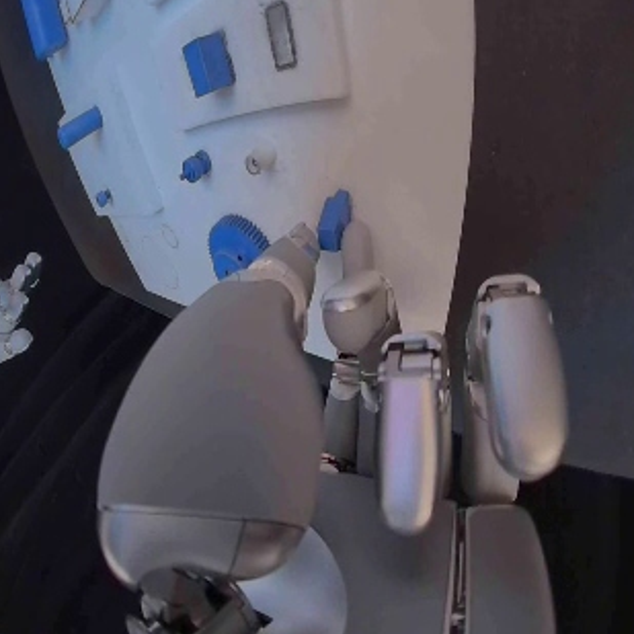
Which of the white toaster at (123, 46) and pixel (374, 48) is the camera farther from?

I don't see the white toaster anywhere in the frame.

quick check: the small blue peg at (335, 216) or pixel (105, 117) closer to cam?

Of the two, the small blue peg at (335, 216) and pixel (105, 117), the one nearest the camera is the small blue peg at (335, 216).

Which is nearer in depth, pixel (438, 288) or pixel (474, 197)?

Of pixel (438, 288) and pixel (474, 197), the shallower in depth is pixel (474, 197).

